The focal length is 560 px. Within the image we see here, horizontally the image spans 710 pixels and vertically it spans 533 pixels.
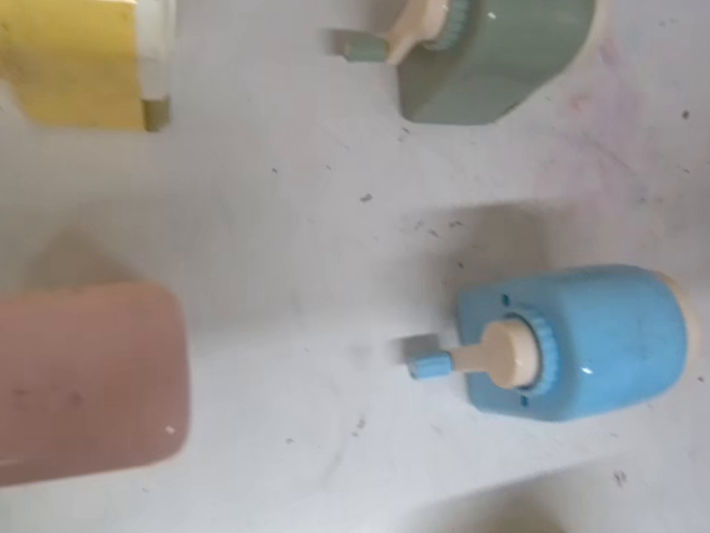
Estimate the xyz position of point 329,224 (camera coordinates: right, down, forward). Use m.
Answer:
(-0.014, -0.019, 0.274)

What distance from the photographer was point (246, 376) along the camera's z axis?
0.817 feet

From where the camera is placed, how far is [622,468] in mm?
306

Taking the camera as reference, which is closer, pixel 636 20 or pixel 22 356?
pixel 22 356

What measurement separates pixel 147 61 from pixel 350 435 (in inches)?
6.79

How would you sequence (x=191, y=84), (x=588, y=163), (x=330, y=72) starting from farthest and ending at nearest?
(x=588, y=163) > (x=330, y=72) > (x=191, y=84)

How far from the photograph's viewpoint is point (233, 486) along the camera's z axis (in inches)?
9.45

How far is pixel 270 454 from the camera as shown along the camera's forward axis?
0.811ft

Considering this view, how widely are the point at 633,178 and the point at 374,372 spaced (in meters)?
0.19

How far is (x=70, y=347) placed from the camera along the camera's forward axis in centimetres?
15.8

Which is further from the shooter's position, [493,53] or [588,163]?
[588,163]

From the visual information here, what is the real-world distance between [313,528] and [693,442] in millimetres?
220

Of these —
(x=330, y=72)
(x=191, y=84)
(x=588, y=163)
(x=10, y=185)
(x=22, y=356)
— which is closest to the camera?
(x=22, y=356)

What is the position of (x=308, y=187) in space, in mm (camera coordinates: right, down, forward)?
(-24, -36, 273)

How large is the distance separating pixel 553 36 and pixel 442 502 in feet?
0.66

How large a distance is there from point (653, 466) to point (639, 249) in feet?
0.37

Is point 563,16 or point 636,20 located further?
point 636,20

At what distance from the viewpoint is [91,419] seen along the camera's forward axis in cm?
15.7

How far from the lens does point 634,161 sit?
0.34 metres

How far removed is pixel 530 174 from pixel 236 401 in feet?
0.64

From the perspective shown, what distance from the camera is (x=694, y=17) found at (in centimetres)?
37.9

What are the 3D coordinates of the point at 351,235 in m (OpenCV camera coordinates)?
(-0.003, -0.014, 0.277)

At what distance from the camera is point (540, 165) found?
32.1 cm
